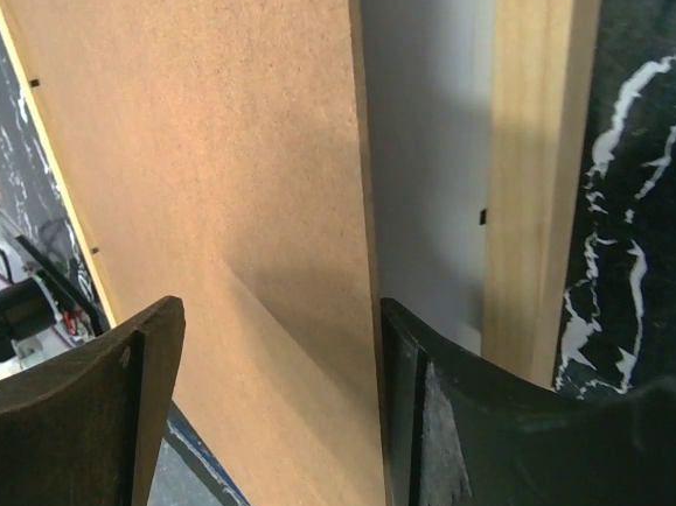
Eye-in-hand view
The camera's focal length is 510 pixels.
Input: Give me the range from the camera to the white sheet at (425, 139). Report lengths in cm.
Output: 14.4
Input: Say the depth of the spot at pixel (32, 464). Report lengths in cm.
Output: 6.2
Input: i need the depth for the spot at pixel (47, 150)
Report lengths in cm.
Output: 34.7
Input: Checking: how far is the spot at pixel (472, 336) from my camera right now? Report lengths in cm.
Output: 16.2
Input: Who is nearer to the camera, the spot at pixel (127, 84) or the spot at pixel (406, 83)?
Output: spot at pixel (406, 83)
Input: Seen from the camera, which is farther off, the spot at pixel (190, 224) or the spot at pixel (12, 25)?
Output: spot at pixel (12, 25)
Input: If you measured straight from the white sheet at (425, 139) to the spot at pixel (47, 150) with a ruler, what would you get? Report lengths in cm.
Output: 31.2
